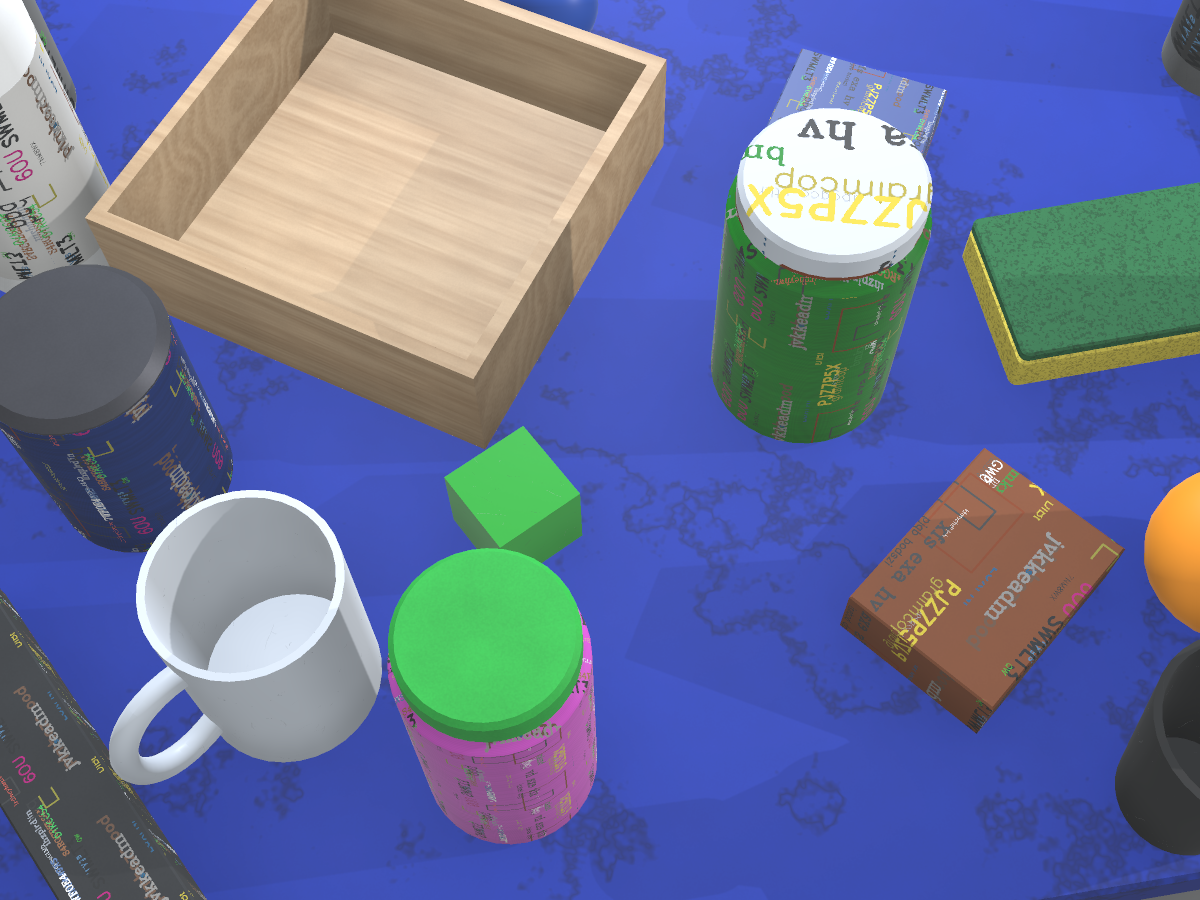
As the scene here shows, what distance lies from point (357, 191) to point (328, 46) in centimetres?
9.4

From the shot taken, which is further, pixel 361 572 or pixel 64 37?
pixel 64 37

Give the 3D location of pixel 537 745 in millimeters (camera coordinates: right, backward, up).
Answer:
(-20, -471, -92)

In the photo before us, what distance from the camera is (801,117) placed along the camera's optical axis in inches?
22.17

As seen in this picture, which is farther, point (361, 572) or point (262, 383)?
point (262, 383)

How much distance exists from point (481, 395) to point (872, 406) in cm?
16.7

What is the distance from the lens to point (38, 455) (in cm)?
55.5

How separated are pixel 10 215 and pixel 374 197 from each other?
163 mm

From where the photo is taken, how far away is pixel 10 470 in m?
0.651

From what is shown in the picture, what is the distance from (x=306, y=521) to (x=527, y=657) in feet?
0.399

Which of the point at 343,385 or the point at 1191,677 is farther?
the point at 343,385

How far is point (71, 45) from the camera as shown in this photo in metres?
0.767

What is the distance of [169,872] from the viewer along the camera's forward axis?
52.4 centimetres

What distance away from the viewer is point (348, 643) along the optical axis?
54.1 cm

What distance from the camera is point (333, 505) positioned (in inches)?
25.22

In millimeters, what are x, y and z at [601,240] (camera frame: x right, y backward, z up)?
(1, -695, 97)

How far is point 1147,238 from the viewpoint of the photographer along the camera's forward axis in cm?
66.8
